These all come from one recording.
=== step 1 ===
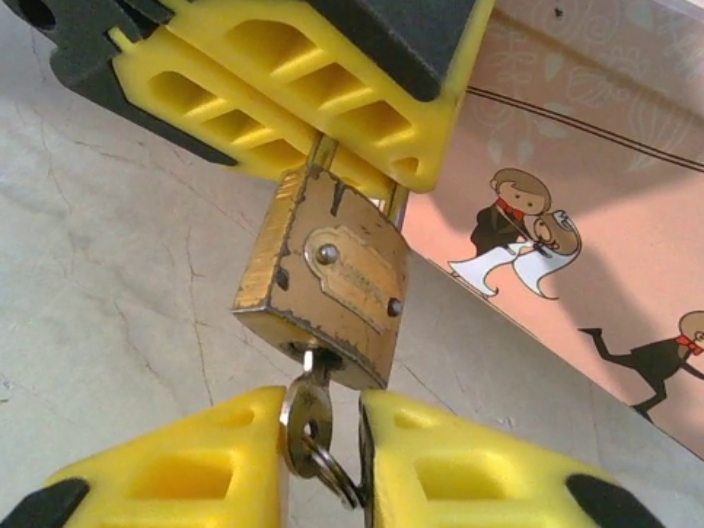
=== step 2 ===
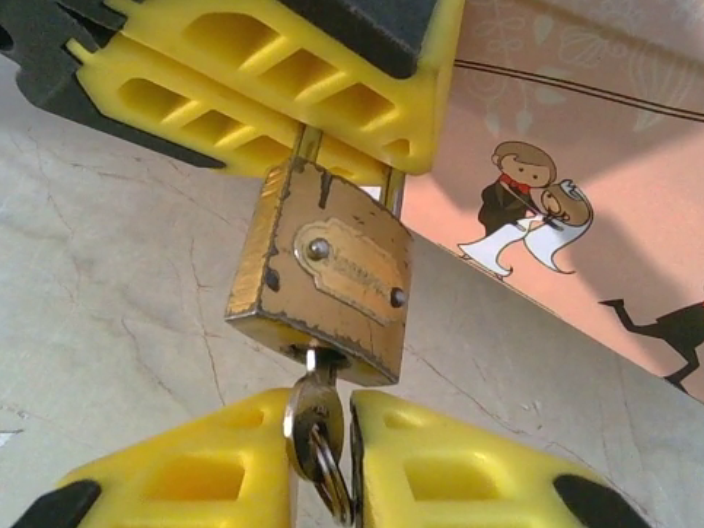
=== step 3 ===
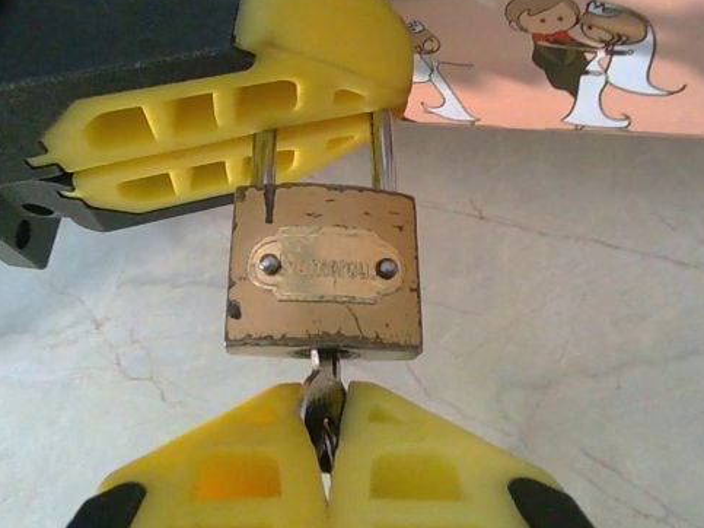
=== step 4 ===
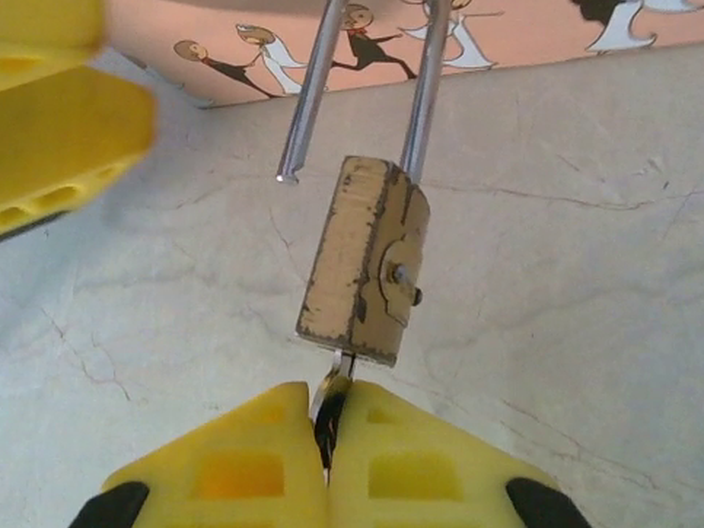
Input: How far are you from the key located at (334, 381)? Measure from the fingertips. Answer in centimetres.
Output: 1.0cm
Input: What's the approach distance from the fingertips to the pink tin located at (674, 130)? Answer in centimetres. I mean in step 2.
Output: 3.3cm
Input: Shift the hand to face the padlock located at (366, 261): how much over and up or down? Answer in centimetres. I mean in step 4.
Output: 0.6cm to the right, 2.8cm up
